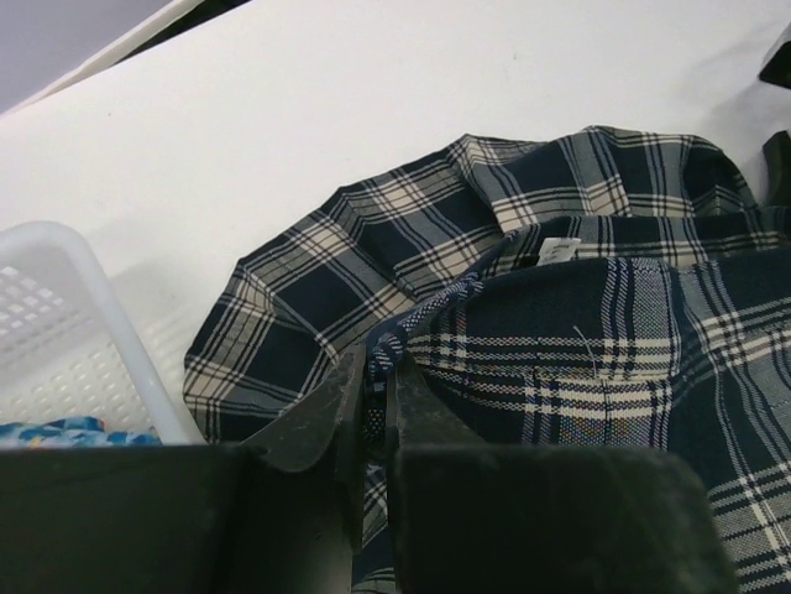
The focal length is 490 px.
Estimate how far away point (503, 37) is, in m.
0.448
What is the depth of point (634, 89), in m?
0.427
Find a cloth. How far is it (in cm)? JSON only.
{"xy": [388, 250], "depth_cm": 37.5}
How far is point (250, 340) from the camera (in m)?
0.361
